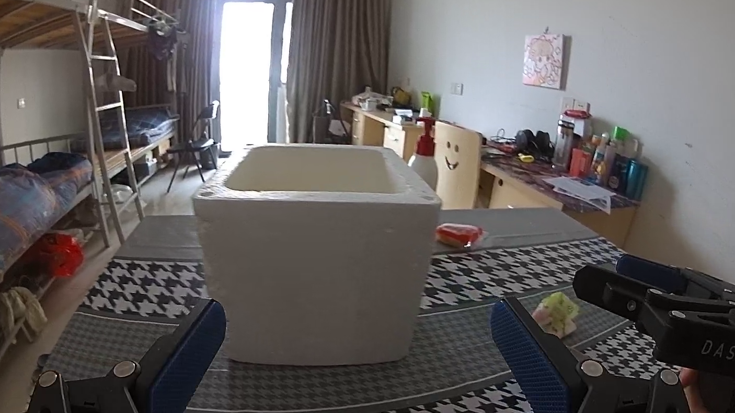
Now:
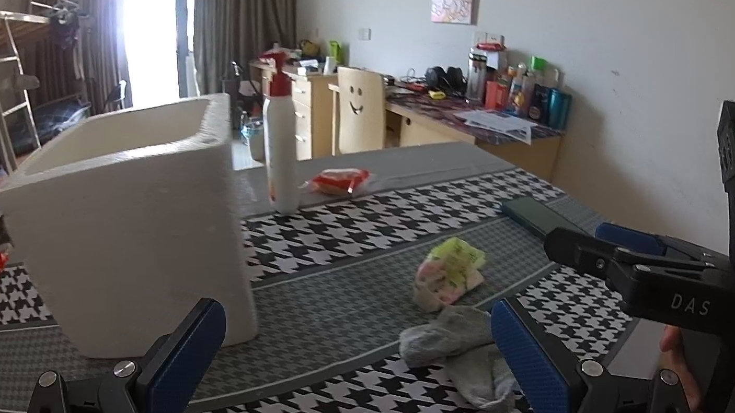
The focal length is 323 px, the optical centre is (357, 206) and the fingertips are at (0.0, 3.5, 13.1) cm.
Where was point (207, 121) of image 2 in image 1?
[404, 178]
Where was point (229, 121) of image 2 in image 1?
[421, 180]
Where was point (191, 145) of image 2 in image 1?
[414, 199]
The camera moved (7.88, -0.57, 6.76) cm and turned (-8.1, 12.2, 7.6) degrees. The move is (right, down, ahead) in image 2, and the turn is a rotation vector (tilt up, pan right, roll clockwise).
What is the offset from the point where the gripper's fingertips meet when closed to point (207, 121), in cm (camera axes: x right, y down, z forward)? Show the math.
In image 1: (404, 178)
Lens distortion: too large to triangulate
Depth by eye ~ 19.5 cm
Right of the camera ~ -10.0 cm
Down from the camera ~ -5.7 cm
From the fingertips = (right, down, depth) - fingertips = (-10.0, -5.7, 19.5) - (0.0, 3.5, 13.1) = (-10.0, -9.2, 6.4) cm
Would the fingertips close on that exact spot? no
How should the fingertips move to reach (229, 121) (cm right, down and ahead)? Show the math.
In image 1: (421, 180)
Lens distortion: too large to triangulate
Depth by eye ~ 19.8 cm
Right of the camera ~ -8.5 cm
Down from the camera ~ -5.7 cm
From the fingertips = (right, down, depth) - fingertips = (-8.5, -5.7, 19.8) - (0.0, 3.5, 13.1) = (-8.5, -9.2, 6.7) cm
Would the fingertips close on that exact spot? no
